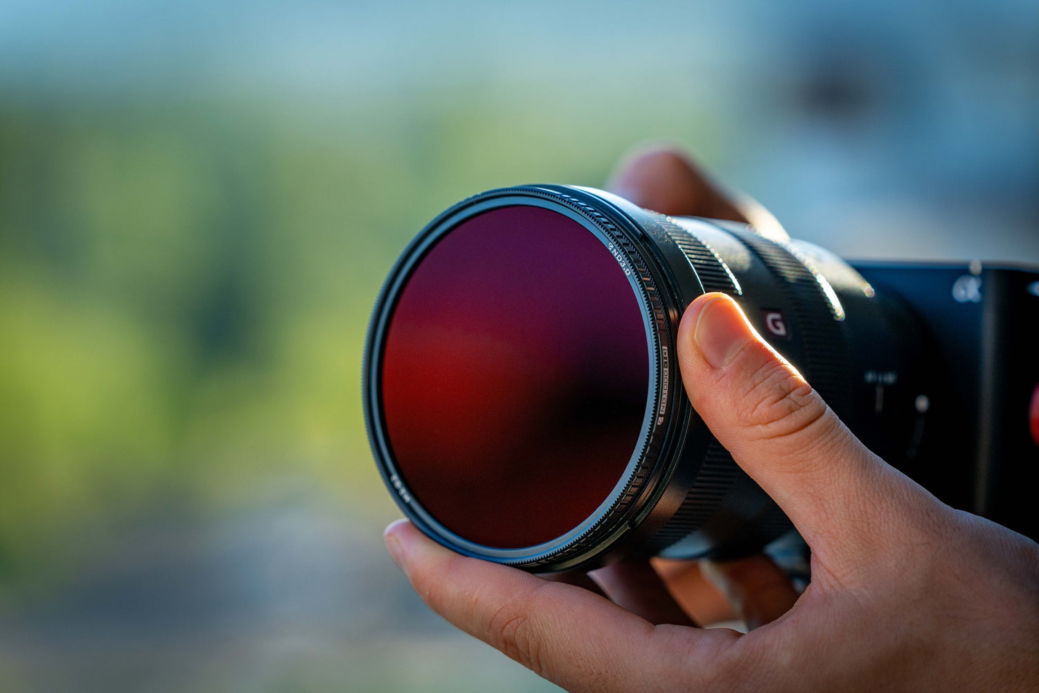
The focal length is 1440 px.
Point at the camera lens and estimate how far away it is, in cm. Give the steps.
Pixel: (592, 377)
Opposite edges: (368, 402), (895, 344)
Apparent size = √((895 - 368)² + (402 - 344)²) = 530 px
Actual size ≈ 11.3 cm
Depth = focal length × actual size / apparent size = 1440 × 11.3 / 530 = 30.7 cm
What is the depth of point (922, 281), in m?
0.391
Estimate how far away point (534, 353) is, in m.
0.300
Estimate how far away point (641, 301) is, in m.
0.287
